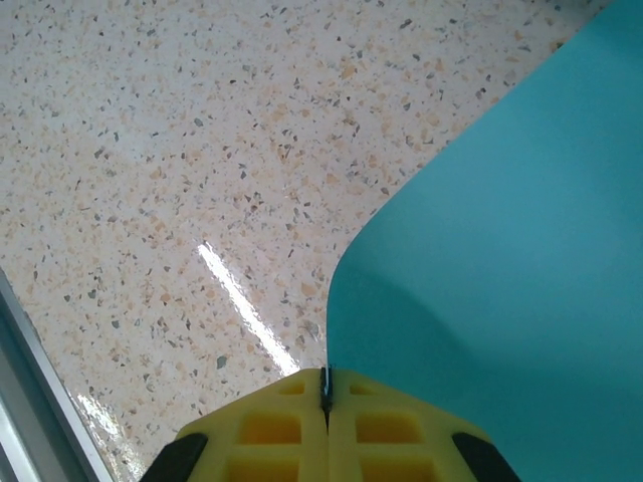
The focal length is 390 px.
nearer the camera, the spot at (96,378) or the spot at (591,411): the spot at (591,411)
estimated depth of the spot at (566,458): 10.7 cm
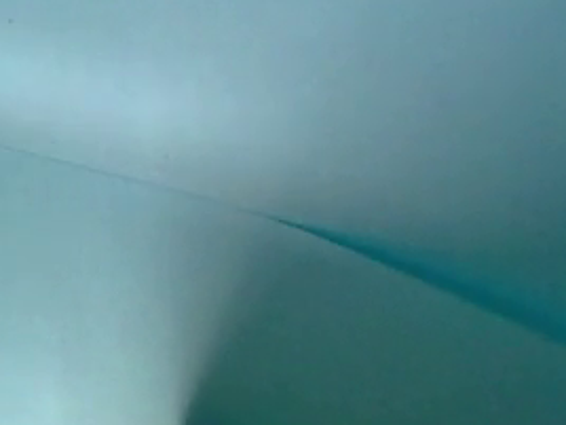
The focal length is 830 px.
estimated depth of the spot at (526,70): 6.2 cm
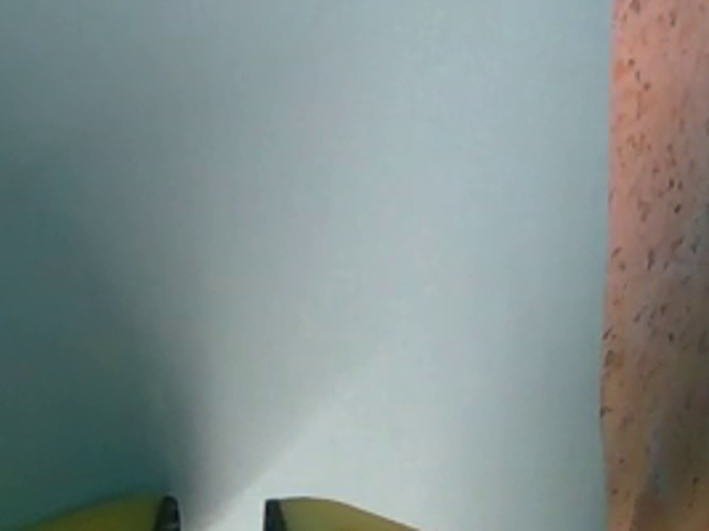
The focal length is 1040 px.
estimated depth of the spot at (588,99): 13.1 cm
